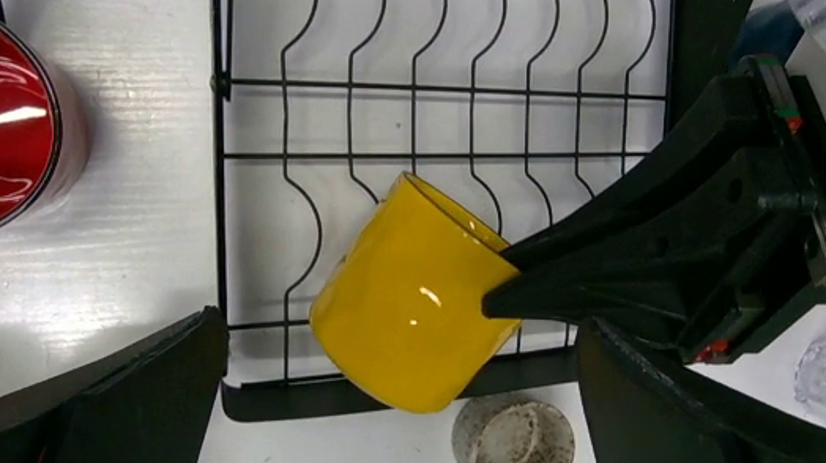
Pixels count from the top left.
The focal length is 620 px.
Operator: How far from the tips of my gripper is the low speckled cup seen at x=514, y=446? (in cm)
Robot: 29.5
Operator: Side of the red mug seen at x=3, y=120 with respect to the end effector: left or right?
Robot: left
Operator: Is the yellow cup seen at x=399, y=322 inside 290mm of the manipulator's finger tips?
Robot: Yes
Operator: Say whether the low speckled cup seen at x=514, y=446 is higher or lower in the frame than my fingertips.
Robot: Lower
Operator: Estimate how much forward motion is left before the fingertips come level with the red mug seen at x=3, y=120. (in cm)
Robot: 15.4
